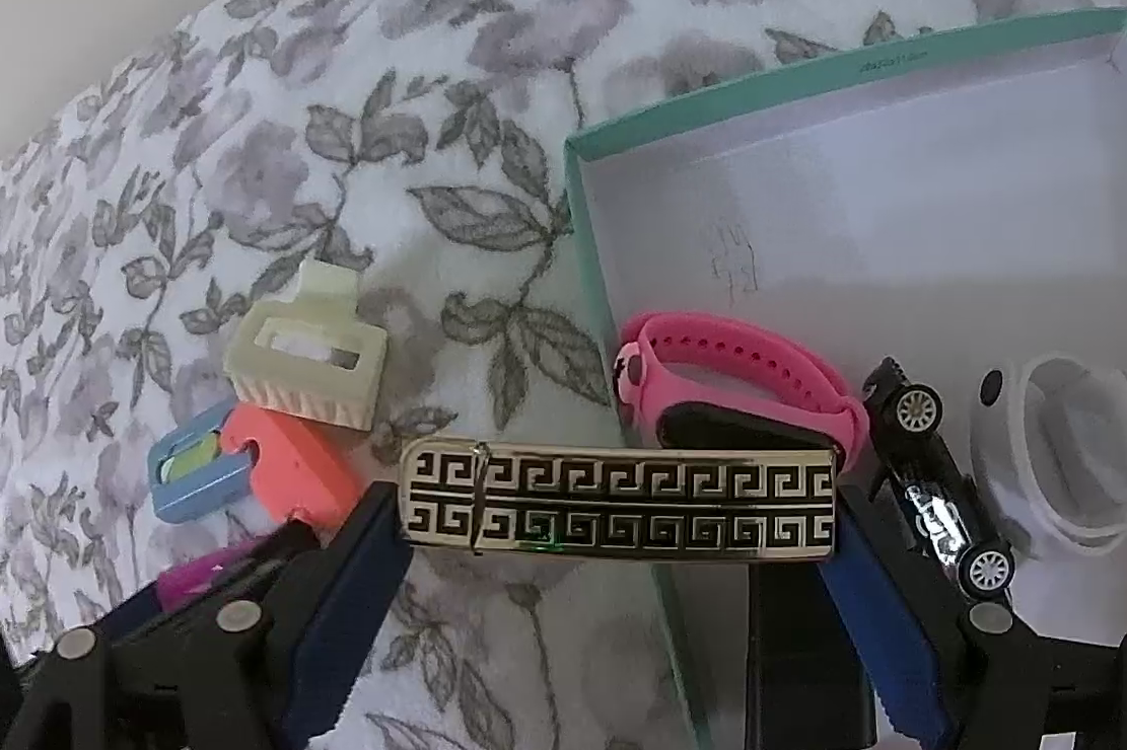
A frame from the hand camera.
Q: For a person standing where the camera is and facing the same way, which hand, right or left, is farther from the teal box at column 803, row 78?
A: left
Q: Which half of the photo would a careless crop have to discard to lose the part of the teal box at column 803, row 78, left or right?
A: right
